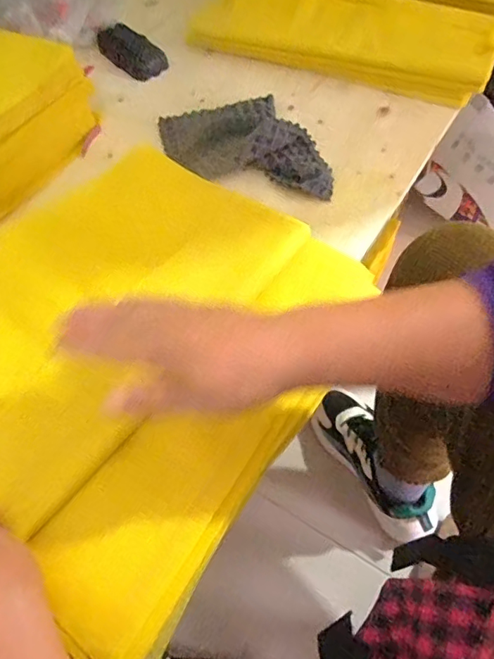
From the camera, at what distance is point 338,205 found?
510 mm

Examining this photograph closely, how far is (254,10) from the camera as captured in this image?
0.64 m

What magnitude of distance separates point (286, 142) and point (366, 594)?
2.037 ft

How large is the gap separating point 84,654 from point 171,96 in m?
0.59

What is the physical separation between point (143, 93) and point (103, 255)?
0.29 m

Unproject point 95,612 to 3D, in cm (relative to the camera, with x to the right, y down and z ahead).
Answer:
(-10.0, 18.7, 31.9)

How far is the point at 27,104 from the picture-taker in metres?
0.50

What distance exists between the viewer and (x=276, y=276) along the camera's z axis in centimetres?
42.9

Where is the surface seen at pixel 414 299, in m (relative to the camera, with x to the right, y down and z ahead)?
(0.099, -0.018, 0.285)

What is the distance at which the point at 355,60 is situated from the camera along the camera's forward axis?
59.3 centimetres

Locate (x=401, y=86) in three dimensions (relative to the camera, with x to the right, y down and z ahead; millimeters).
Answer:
(186, -293, 583)

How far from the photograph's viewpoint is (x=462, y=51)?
58.0 cm

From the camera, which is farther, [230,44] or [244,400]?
[230,44]

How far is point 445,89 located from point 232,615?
74.8 centimetres

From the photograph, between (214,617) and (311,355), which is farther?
(214,617)

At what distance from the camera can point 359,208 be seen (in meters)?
0.51

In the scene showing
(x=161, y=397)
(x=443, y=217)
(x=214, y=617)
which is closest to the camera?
(x=161, y=397)

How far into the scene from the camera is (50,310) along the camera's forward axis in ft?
1.39

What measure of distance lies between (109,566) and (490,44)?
2.211 feet

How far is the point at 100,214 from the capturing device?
0.49 meters

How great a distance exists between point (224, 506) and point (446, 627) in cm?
15.2

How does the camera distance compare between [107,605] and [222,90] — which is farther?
[222,90]

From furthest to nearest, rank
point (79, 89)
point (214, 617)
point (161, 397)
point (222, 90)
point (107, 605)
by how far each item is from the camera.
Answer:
point (214, 617)
point (222, 90)
point (79, 89)
point (107, 605)
point (161, 397)
